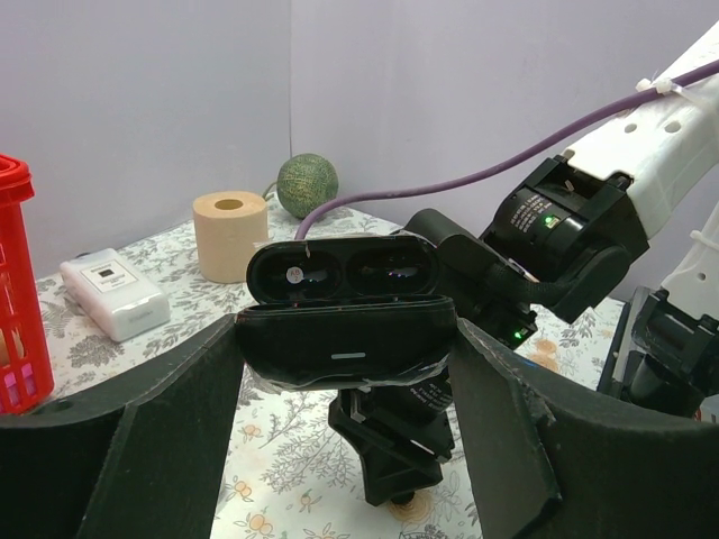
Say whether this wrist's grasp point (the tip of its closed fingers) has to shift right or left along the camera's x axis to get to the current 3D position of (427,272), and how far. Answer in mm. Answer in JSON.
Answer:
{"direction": "right", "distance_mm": 27}

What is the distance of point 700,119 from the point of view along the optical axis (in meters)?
0.25

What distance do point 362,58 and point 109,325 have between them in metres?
0.64

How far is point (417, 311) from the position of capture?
12.8 centimetres

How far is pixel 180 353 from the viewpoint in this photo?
10.8 cm

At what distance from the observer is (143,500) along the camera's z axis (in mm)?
78

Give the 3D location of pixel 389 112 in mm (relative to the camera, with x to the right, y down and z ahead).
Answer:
(73, -305, 834)

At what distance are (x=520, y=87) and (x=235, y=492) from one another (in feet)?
2.22

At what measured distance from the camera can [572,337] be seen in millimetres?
592

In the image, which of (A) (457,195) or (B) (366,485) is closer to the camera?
(B) (366,485)

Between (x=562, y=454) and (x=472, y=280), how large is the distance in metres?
0.20

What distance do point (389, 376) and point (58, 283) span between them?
2.157 feet

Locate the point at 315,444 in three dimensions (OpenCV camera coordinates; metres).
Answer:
(-0.034, 0.164, 0.423)

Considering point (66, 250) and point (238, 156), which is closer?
point (66, 250)

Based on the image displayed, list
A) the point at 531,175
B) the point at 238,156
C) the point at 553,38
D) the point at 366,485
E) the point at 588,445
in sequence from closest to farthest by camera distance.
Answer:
the point at 588,445 → the point at 531,175 → the point at 366,485 → the point at 553,38 → the point at 238,156

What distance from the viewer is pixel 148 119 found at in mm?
722

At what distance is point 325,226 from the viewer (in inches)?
33.25

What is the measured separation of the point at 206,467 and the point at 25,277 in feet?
1.19

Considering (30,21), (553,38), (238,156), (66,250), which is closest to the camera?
(30,21)

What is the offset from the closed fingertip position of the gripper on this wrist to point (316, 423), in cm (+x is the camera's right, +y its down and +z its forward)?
(-3.3, 13.4, 29.4)

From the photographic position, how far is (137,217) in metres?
0.76

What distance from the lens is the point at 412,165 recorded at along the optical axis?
848mm

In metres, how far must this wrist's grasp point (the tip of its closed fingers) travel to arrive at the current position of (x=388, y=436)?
0.19

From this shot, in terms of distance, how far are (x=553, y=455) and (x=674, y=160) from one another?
0.836 ft

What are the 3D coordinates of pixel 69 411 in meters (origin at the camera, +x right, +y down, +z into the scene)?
(-0.046, 0.022, 0.071)

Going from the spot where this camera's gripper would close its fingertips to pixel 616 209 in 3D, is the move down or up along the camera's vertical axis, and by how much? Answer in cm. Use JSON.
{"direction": "up", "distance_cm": 5.5}

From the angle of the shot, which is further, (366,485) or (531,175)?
(366,485)
